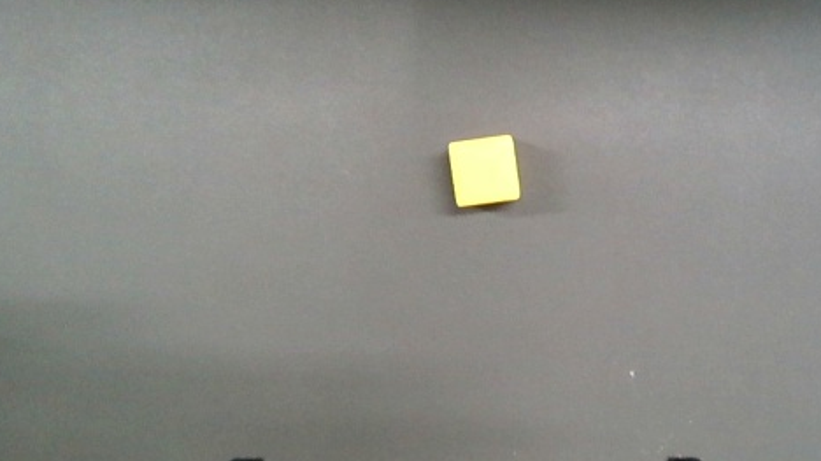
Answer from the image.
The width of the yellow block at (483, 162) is 5.2 cm.
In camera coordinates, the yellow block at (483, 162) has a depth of 53.0 cm.
